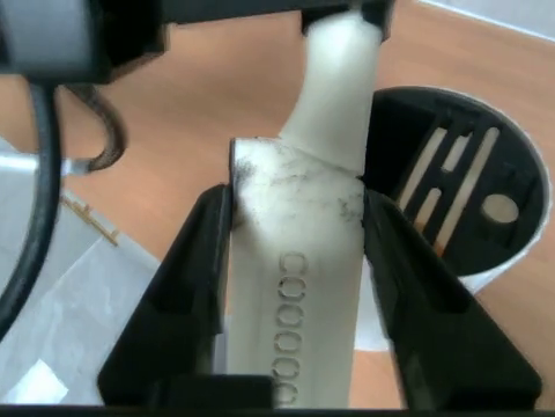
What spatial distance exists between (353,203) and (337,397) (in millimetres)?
68

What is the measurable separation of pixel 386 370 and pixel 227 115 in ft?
1.317

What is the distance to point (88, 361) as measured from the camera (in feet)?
3.903

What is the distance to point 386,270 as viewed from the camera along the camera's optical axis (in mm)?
100

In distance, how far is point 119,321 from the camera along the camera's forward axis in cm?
122.5

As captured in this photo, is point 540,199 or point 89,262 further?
point 89,262

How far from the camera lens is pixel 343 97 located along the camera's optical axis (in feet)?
0.401

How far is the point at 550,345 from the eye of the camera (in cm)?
36.6

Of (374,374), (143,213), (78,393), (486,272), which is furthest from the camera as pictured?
(78,393)

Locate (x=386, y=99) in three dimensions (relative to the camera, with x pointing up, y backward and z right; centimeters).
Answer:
(7.8, -27.0, 7.7)

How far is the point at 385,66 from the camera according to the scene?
0.600 m

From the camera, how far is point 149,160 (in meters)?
0.527

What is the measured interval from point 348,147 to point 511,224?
0.493ft

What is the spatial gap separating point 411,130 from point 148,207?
1.133 ft

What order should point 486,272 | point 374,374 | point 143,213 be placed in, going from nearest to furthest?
point 486,272 < point 374,374 < point 143,213

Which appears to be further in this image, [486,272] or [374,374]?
[374,374]

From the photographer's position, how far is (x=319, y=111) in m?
0.122

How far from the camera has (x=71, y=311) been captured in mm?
1268

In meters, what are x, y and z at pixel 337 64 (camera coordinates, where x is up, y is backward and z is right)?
(0.046, -0.121, 0.019)

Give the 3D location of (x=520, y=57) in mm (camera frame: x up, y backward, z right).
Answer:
(234, -587, 376)

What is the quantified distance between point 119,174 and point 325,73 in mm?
461

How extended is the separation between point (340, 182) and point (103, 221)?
0.430 m

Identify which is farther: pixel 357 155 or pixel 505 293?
pixel 505 293
